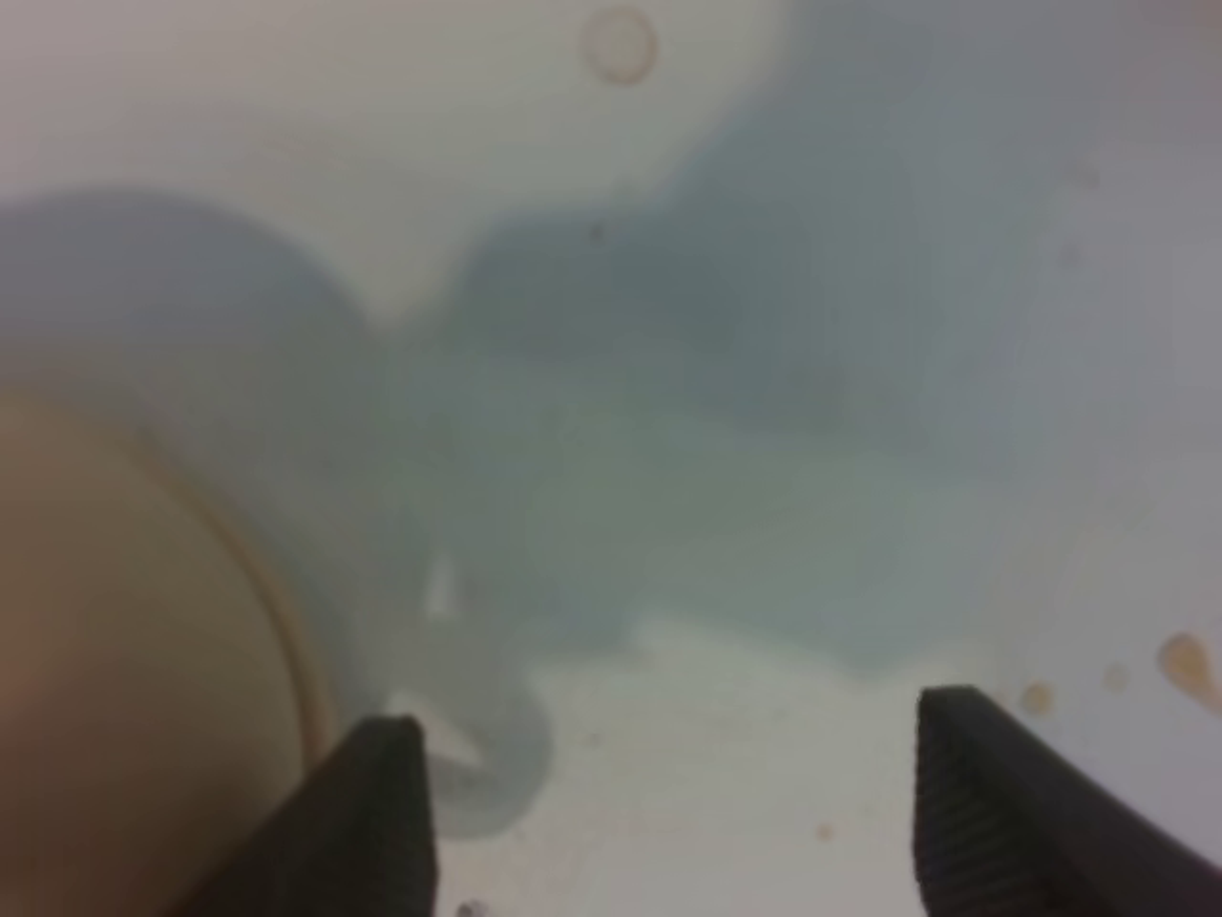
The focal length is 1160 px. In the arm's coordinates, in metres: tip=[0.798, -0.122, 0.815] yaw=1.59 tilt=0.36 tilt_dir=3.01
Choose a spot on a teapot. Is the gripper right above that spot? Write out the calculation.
Teapot: at (115, 652)
Going straight down, the gripper lands at: (602, 651)
Gap right in the picture: about -0.064 m
Gap up in the picture: about 0.003 m
Picture right, in the arm's axes = (cos(yaw), sin(yaw)) = (cos(1.59), sin(1.59)) = (-0.019, 1.000)
Picture up, in the arm's axes = (-sin(yaw), cos(yaw)) = (-1.000, -0.019)
Move = gap right * picture right + gap up * picture up = -0.064 * (-0.019, 1.000) + 0.003 * (-1.000, -0.019) = (-0.002, -0.064) m
New position = tip + move = (0.798, -0.122) + (-0.002, -0.064) = (0.796, -0.186) m
Length of the move = sqrt((-0.002)^2 + (-0.064)^2) = 0.064 m
Lined up (within 0.02 m)? 0.064 >= 0.02, so no
